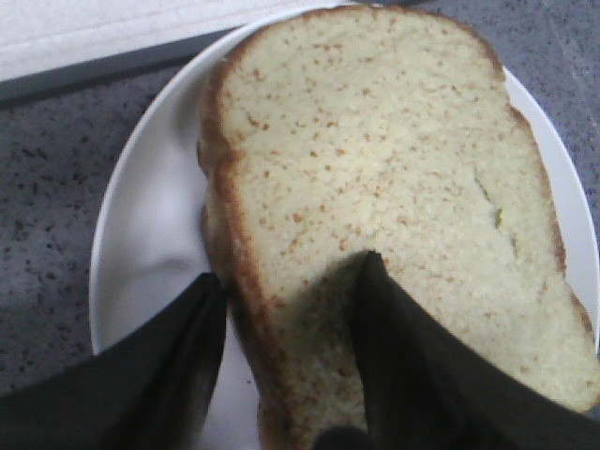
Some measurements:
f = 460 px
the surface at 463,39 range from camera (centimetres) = 14
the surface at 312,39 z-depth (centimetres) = 13
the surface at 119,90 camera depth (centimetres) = 15
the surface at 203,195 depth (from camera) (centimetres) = 14
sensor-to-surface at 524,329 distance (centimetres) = 14
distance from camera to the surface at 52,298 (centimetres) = 13
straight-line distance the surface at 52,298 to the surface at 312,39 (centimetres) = 10
